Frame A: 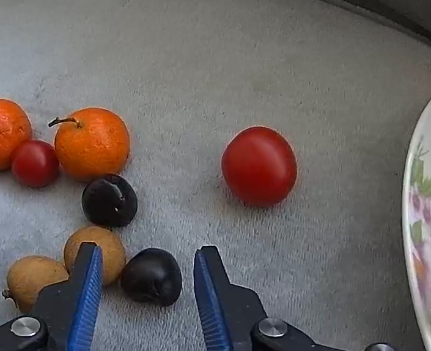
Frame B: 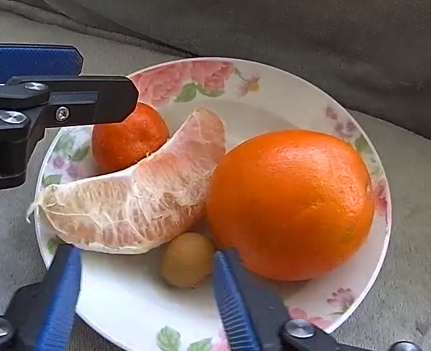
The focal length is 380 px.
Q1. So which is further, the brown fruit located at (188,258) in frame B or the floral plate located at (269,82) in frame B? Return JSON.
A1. {"answer": "floral plate"}

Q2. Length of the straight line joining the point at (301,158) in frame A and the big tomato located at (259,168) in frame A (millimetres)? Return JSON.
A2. {"answer_mm": 35}

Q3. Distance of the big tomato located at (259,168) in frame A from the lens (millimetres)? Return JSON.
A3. {"answer_mm": 149}

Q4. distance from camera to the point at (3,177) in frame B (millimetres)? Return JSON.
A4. {"answer_mm": 81}

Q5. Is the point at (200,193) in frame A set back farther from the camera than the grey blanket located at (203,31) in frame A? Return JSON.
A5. {"answer": false}

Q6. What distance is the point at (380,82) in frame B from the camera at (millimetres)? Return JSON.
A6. {"answer_mm": 237}

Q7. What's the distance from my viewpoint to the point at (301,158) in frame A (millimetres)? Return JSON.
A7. {"answer_mm": 176}

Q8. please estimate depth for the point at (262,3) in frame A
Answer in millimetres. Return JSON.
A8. {"answer_mm": 239}

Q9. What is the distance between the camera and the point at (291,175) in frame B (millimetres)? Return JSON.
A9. {"answer_mm": 138}

